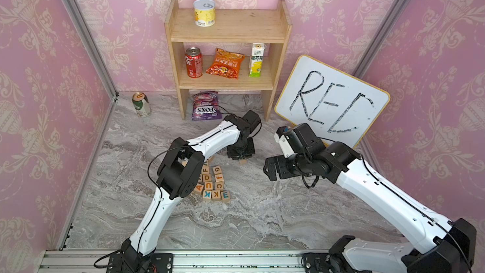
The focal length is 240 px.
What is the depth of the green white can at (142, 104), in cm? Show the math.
Actual size ≈ 12.1 cm
Opposite edges: (138, 91), (145, 117)
Apparent size = √((145 - 138)² + (117 - 91)²) = 27 px
Depth = focal length · actual size / apparent size = 240 · 12.1 / 27 = 107.6 cm
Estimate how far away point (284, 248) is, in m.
0.791
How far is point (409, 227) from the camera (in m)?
0.427
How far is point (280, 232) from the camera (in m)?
0.820
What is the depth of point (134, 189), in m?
0.916
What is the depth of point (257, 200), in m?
0.890
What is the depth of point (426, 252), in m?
0.413
